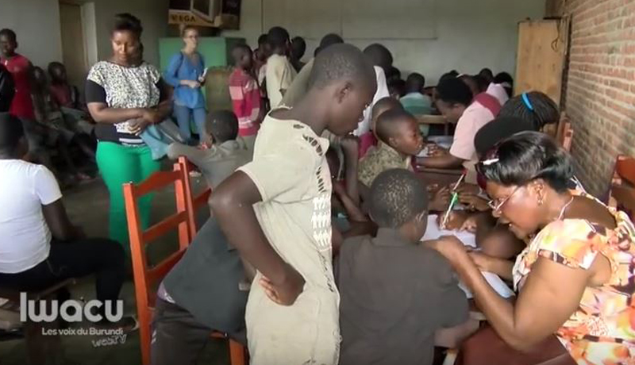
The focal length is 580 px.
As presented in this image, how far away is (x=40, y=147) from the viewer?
5.77 meters

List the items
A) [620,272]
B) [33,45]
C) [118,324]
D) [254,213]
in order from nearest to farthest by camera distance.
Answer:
[254,213], [620,272], [118,324], [33,45]

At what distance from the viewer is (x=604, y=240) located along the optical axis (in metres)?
1.39

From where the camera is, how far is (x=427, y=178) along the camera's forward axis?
308 cm

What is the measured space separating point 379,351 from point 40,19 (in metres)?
6.61

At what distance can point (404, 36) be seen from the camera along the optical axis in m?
9.67

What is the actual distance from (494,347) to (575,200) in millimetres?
433

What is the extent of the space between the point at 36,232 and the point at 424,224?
5.29 ft

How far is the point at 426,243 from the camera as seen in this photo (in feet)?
5.24

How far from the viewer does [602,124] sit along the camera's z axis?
3.59 metres

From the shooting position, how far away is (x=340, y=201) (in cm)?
242

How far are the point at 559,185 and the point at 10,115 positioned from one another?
224cm

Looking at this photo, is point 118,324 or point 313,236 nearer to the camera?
point 313,236

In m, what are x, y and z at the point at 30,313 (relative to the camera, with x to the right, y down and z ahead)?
(-1.11, 0.51, 2.26)

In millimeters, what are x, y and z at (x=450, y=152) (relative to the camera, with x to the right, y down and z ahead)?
(754, -169, 3305)

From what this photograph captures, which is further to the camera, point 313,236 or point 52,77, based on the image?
point 52,77

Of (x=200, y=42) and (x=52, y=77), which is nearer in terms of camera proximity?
(x=52, y=77)

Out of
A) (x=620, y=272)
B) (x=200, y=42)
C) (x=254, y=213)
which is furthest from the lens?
(x=200, y=42)

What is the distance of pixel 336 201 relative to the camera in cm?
244

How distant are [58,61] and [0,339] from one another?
5.43 metres

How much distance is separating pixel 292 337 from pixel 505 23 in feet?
29.6

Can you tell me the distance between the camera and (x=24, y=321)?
2.22 meters

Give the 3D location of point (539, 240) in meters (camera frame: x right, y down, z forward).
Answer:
(0.53, 0.14, 1.40)
